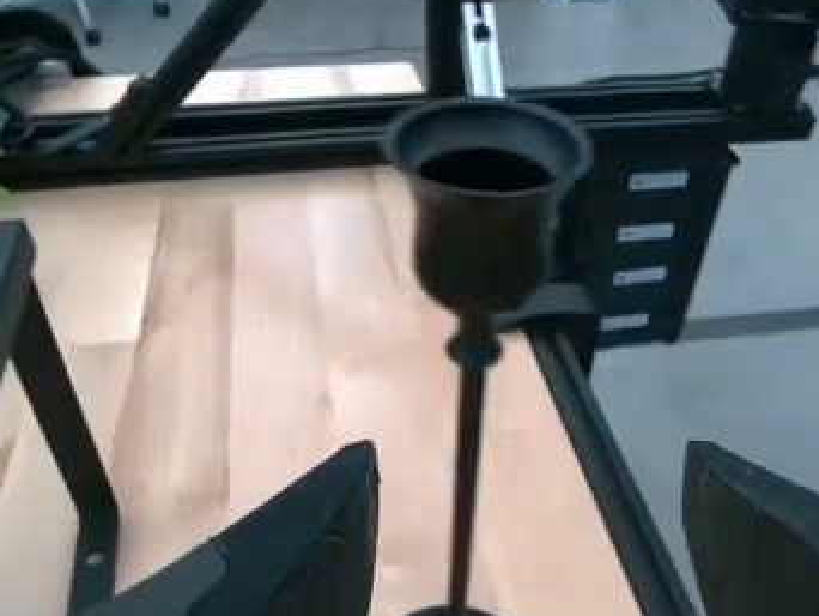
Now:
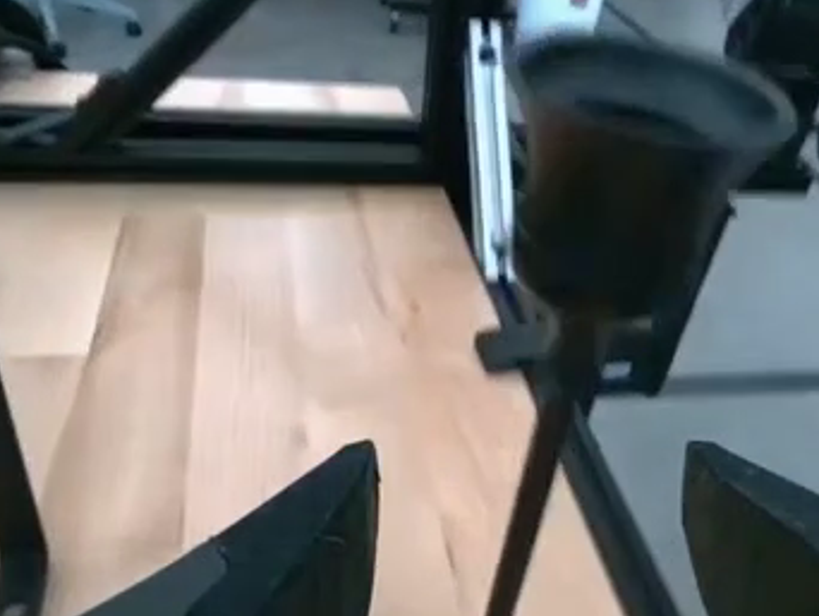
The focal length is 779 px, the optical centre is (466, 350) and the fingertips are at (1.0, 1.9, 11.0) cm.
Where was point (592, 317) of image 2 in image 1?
[484, 315]
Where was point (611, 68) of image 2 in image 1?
[466, 124]
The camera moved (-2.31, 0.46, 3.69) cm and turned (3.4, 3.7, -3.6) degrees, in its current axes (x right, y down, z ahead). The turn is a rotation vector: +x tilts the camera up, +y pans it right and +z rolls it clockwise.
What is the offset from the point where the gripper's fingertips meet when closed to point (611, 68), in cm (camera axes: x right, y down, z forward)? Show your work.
Match in image 1: (466, 124)
Lens distortion: small
Corrected for the turn = (466, 124) rotated by (-3.4, -3.7, 3.6) degrees = (429, 172)
Parallax in x = 429 - 611 = -182 px
Pixels from centre = 429 - 466 = -37 px
Depth = (focal length · move right - pixels from centre · move ahead) / parallax = (779 · (-2.31) - (-37) · 3.69) / (-182) = (-1799.49 - (-136.53)) / (-182) = -1662.96 / (-182) = 9.1 cm
Right of the camera = (x - centre x) · depth / focal length = (611 - 466) · 9.1 / 779 = 1.7 cm
Down from the camera = (y - centre y) · depth / focal length = (68 - 350) · 9.1 / 779 = -3.3 cm
From the fingertips = (right, down, depth) - fingertips = (1.7, -3.3, 9.1) - (1.0, 1.9, 11.0) = (0.7, -5.2, -1.9) cm
Between the fingers? no
